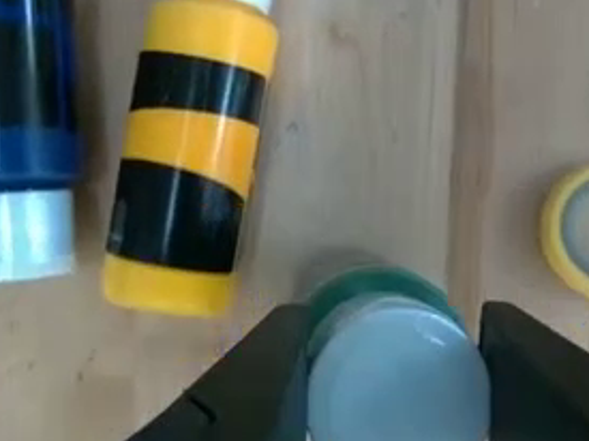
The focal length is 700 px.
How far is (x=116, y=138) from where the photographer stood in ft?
0.657

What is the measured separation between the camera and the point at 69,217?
0.183 meters

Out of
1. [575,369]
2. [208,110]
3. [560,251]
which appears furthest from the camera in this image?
[560,251]

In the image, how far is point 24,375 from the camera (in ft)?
0.662

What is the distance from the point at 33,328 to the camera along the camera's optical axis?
0.202 meters

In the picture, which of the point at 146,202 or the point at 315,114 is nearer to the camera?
the point at 146,202

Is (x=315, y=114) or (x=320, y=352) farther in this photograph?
(x=315, y=114)

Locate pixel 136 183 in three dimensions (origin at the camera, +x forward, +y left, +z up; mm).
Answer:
(170, 38, 9)

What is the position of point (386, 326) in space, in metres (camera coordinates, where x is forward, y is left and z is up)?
(0.095, -0.013, -0.014)

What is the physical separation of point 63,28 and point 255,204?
67mm

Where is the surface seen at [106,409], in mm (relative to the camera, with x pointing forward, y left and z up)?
(202, 53, -54)

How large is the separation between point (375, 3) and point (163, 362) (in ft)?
0.389

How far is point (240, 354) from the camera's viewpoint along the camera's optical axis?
0.286 feet

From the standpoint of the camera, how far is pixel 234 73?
0.554 ft

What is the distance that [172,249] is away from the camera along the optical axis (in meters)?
0.168

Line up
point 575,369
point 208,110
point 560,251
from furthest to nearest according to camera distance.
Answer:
point 560,251 → point 208,110 → point 575,369

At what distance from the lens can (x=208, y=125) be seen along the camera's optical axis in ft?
0.549

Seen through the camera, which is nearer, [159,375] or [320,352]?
[320,352]

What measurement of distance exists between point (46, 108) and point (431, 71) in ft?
0.339

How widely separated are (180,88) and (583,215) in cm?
11.7

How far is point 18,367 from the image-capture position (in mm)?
202

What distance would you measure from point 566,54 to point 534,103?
0.056 feet

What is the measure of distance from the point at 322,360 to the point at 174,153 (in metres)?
0.086
